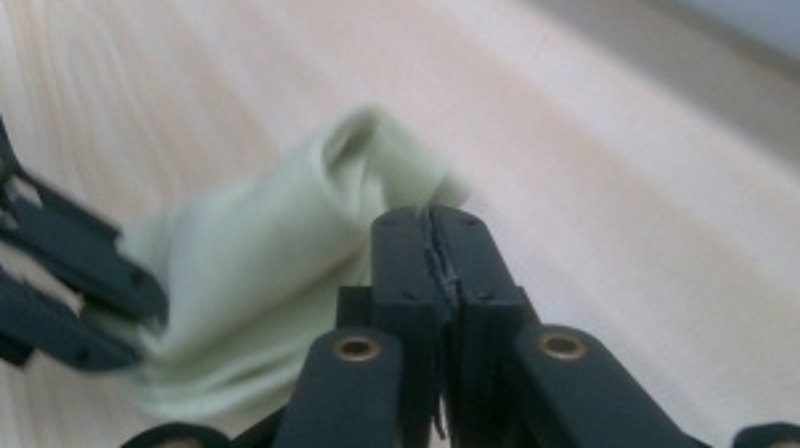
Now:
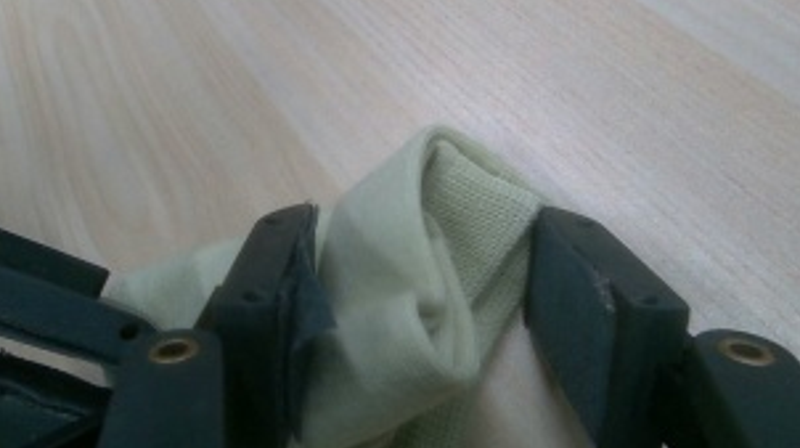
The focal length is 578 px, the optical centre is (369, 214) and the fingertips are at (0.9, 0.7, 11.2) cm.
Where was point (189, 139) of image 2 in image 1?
[186, 144]
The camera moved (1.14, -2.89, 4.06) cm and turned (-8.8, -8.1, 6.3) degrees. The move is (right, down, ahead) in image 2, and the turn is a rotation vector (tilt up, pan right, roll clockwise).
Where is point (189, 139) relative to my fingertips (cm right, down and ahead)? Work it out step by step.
Same point in image 1: (186, 144)
Lens distortion: small
With the camera's turn undone = (186, 144) rotated by (8.8, 8.1, -6.3) degrees = (258, 72)
Shift in x = 258 − 189 = 69 px
Pixels from centre = 258 − 369 = -111 px
Depth = (focal length × move right − pixels from centre × move ahead) / shift = (578 × 1.14 − (-111) × 4.06) / 69 = (658.92 − (-450.66)) / 69 = 1109.58 / 69 = 16.1 cm
Right of the camera = (x − centre x) × depth / focal length = (189 − 369) × 16.1 / 578 = -5.0 cm
Down from the camera = (y − centre y) × depth / focal length = (139 − 214) × 16.1 / 578 = -2.1 cm
Offset = (right, down, depth) − fingertips = (-5.0, -2.1, 16.1) − (0.9, 0.7, 11.2) = (-5.9, -2.8, 4.9) cm
Between the fingers? no
